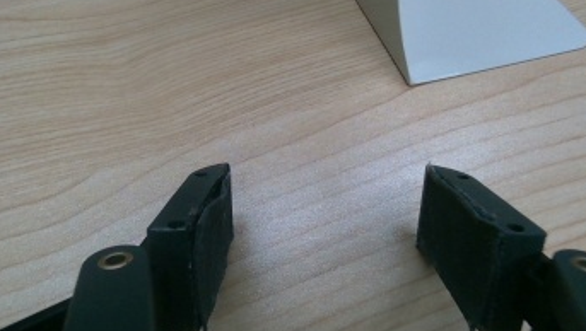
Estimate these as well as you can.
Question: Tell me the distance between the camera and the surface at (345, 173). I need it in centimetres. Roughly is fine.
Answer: about 12 cm

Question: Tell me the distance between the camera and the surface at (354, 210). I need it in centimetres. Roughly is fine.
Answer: about 11 cm

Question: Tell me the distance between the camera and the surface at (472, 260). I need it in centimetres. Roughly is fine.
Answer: about 7 cm

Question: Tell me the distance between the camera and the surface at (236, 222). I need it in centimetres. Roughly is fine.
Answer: about 11 cm

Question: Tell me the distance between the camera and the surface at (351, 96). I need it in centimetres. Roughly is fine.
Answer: about 14 cm

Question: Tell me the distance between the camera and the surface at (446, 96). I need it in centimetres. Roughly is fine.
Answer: about 14 cm

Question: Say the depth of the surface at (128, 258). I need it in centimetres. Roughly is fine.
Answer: about 7 cm

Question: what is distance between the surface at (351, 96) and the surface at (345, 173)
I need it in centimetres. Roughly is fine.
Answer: about 3 cm

